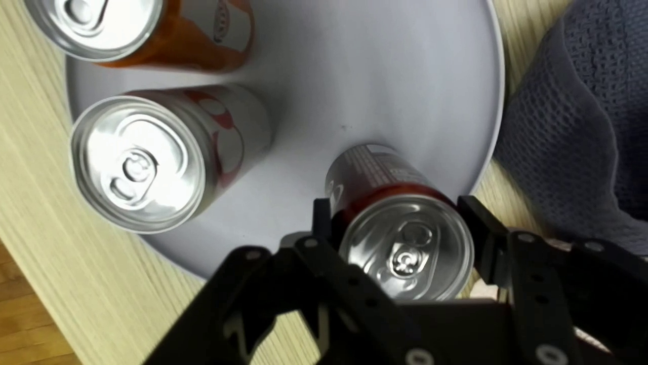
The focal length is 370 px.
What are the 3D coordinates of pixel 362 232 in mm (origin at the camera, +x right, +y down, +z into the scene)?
(14, 21, 144)

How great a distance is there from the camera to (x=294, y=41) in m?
0.225

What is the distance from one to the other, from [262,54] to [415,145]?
11.1 centimetres

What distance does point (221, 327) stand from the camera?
86 millimetres

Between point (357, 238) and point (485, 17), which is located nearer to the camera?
point (357, 238)

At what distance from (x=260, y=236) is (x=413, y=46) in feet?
0.523

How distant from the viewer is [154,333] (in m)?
0.293

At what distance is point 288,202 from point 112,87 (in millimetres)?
135

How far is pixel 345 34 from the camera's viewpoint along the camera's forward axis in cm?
22.2

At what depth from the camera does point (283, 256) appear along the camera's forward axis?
0.121 metres

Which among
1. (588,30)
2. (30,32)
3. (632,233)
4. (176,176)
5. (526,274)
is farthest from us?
(30,32)

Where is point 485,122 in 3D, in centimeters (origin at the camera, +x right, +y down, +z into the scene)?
(9.4, -3.3, 22.0)

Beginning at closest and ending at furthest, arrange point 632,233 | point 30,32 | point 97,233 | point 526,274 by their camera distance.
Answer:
point 526,274 < point 632,233 < point 30,32 < point 97,233

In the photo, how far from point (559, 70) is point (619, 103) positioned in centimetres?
6.1

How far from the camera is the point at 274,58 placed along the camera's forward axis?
0.749 feet

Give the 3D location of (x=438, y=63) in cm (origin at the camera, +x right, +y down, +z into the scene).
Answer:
(6.6, -6.8, 22.0)

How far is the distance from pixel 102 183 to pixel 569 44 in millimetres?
240

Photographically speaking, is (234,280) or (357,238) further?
(357,238)

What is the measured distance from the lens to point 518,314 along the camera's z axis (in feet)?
0.262

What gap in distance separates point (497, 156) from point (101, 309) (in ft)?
1.024

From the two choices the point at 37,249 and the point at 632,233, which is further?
the point at 37,249

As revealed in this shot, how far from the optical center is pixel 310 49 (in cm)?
22.6

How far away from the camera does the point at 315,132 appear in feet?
0.782
